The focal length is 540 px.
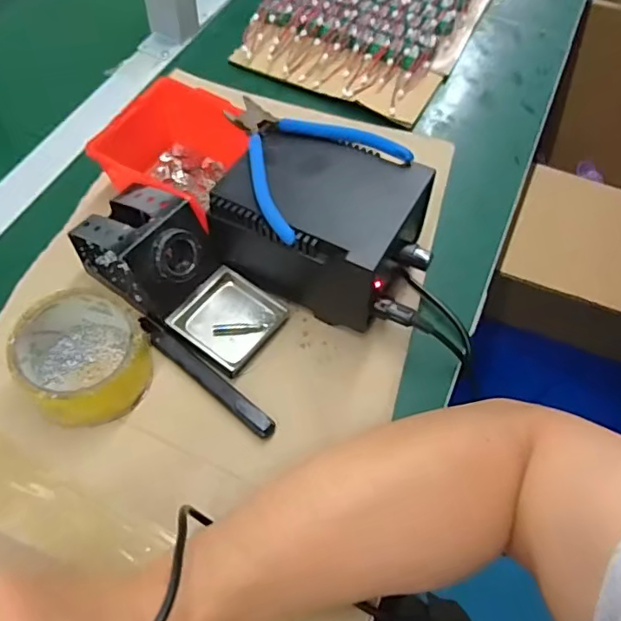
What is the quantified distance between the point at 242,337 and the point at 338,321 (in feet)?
0.257

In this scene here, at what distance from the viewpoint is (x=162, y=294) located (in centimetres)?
40.3

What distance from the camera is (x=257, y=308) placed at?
0.436m

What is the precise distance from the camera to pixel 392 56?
0.602m

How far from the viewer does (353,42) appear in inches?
23.98

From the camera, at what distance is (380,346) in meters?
0.431

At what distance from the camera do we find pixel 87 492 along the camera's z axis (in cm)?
36.0

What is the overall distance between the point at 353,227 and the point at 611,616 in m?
0.261

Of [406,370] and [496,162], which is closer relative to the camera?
[406,370]

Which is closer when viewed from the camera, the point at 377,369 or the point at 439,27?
the point at 377,369

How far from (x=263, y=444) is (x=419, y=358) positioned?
139 millimetres

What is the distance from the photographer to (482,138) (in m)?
0.583

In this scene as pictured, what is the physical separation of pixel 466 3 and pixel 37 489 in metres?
0.697

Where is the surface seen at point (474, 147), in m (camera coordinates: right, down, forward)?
(0.173, -0.172, 0.582)

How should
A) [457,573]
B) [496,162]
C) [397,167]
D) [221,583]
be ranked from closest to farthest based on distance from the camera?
[221,583], [457,573], [397,167], [496,162]

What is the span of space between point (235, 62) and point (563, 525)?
0.543m

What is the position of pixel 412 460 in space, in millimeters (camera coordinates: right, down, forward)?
(60, 88, 319)

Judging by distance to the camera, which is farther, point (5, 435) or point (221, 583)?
point (5, 435)

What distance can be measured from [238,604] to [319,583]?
47 mm

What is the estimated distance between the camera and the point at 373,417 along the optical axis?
407 mm

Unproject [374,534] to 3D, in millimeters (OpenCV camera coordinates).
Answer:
(37, 128, 307)

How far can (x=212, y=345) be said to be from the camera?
0.414m

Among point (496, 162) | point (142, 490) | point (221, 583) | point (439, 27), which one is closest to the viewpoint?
point (221, 583)
